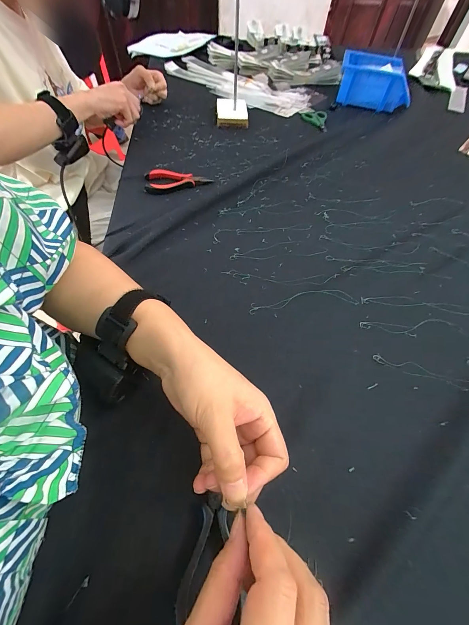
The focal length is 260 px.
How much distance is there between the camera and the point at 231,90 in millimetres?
700

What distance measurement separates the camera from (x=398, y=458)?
0.26 m

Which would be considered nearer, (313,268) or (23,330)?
(23,330)

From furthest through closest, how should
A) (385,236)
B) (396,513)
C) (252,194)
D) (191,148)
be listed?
(191,148)
(252,194)
(385,236)
(396,513)

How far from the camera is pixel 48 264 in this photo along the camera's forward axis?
21.3 cm

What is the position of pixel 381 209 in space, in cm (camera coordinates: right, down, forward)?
(26.1, -18.3, 46.8)

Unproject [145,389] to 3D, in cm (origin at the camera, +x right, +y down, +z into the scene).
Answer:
(-8.8, 7.7, 26.2)

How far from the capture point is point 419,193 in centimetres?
50.3

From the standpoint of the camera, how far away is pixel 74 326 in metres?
0.27

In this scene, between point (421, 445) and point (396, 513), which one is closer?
point (396, 513)

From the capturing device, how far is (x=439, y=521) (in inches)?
9.14

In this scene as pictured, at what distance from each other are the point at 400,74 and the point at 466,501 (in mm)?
860

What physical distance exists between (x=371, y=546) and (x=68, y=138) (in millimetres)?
698

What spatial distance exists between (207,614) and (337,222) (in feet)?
1.58

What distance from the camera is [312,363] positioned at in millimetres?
312

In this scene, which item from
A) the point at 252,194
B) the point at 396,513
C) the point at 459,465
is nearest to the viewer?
the point at 396,513

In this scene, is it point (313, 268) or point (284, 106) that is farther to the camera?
point (284, 106)

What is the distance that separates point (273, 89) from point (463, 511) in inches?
36.52

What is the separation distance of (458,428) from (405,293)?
177 mm

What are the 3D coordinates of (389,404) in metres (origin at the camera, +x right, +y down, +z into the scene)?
(0.172, 0.102, 0.293)

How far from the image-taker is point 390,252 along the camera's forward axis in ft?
1.35

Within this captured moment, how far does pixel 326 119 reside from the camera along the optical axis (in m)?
0.62

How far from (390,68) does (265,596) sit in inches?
37.94
